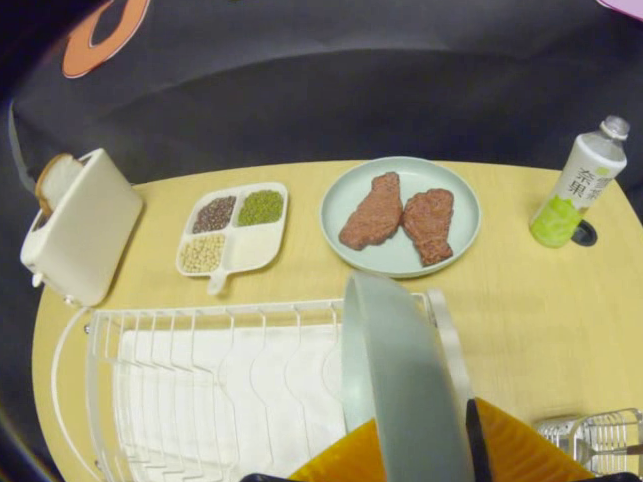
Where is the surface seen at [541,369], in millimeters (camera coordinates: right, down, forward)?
(221, 156, 253)

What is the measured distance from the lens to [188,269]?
44.1 cm

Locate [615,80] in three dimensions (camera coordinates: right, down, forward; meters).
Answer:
(0.492, -0.397, 0.345)

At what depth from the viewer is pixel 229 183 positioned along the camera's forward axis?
58.5cm

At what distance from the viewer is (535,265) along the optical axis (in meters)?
0.344

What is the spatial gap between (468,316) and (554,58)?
52.5 centimetres

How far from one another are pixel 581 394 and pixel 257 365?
1.167 ft

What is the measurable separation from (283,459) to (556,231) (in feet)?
1.449

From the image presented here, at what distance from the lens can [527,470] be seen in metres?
0.057

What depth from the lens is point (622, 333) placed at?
0.799ft

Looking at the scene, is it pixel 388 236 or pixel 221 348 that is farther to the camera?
pixel 388 236

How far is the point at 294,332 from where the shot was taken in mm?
343

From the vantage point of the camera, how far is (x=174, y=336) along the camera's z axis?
0.367 meters

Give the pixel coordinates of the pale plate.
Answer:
[405, 401]

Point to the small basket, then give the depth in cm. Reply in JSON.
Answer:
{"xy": [596, 437], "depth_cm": 16.8}

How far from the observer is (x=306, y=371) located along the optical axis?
0.310m

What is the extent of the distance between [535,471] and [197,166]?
2.448 ft

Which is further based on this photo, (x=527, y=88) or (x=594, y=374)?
(x=527, y=88)

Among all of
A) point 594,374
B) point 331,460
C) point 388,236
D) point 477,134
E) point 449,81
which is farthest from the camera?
point 477,134
